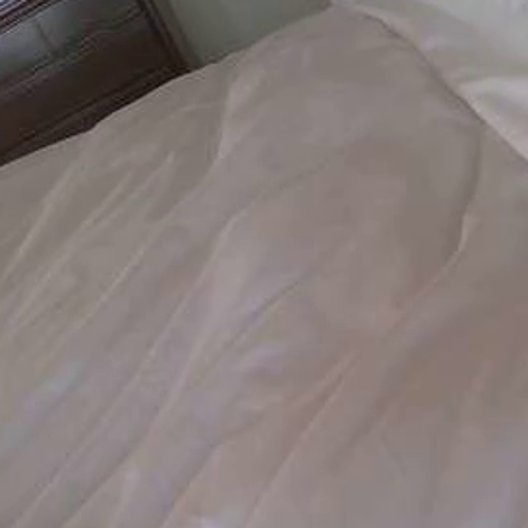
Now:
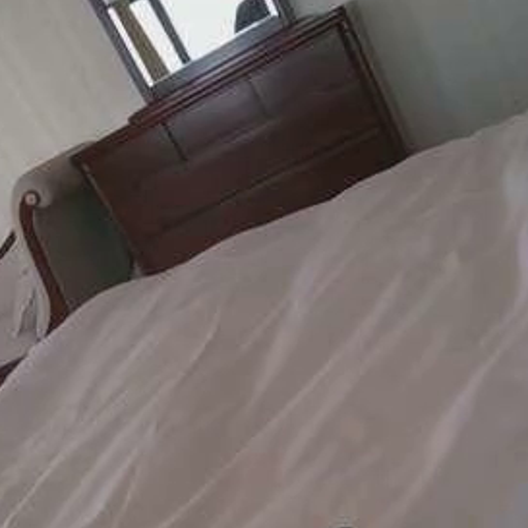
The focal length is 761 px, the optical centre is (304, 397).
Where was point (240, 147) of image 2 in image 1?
[31, 88]
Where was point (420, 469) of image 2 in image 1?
[103, 302]
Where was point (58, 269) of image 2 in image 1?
out of view
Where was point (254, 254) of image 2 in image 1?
[20, 176]
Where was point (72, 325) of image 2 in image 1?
out of view
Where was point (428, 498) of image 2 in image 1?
[102, 318]
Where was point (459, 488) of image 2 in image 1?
[124, 308]
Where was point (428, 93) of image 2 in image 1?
[219, 31]
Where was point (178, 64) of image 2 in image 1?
out of view
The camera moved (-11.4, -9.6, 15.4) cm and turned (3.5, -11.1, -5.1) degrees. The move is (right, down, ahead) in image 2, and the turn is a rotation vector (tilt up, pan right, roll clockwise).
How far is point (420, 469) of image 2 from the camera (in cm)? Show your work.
Match in image 1: (103, 302)
Lens distortion: small
With the camera's turn undone = (103, 302) rotated by (-3.5, 11.1, 5.1) degrees = (262, 341)
Disparity in x = 262 − 420 = -158 px
Pixels from centre = 262 − 304 = -42 px
Depth = (focal length × move right − pixels from centre × move ahead) ÷ disparity = (761 × (-11.4) − (-42) × 15.4) ÷ (-158) = (-8675.4 − (-646.8)) ÷ (-158) = -8028.6 ÷ (-158) = 50.8 cm
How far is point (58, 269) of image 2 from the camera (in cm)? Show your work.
Match in image 1: out of view, so can't triangulate
Estimated depth ≈ 289.2 cm
